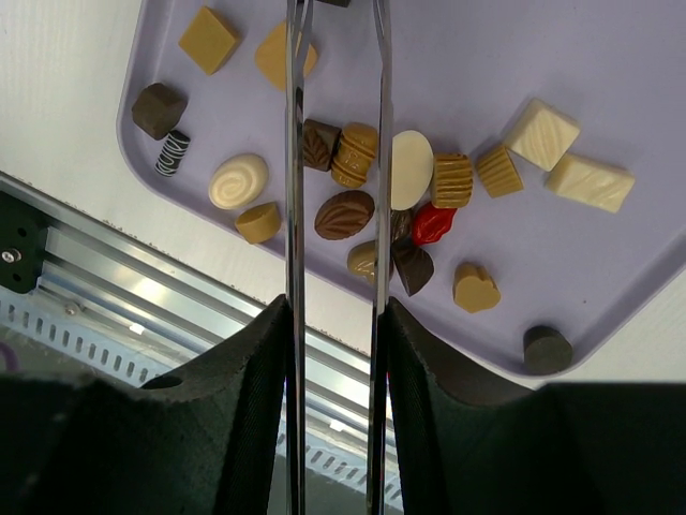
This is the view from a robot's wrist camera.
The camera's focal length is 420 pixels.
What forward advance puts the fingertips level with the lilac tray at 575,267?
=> 68 mm
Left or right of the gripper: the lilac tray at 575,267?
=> right
